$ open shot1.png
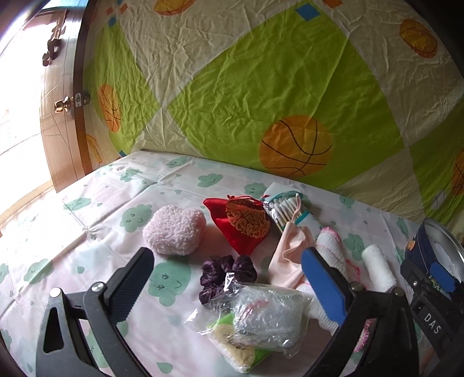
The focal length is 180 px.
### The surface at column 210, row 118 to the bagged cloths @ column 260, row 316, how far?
~0.358 metres.

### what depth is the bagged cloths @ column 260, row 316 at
~0.103 metres.

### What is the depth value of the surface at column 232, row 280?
~0.140 metres.

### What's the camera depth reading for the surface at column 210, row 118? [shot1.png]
~0.351 metres.

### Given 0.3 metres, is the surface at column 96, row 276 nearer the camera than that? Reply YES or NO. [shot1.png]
YES.

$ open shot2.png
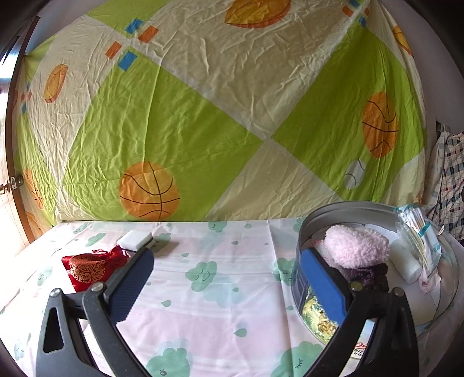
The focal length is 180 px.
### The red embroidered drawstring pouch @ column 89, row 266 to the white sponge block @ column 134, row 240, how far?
~0.103 metres.

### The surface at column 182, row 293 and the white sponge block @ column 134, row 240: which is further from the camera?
The white sponge block @ column 134, row 240.

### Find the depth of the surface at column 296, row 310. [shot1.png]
~0.105 metres.

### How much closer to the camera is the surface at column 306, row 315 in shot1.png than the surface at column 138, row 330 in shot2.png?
0.036 metres.

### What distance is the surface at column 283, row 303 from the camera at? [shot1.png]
~0.110 metres.

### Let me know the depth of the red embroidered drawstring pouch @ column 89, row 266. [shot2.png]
~0.197 metres.

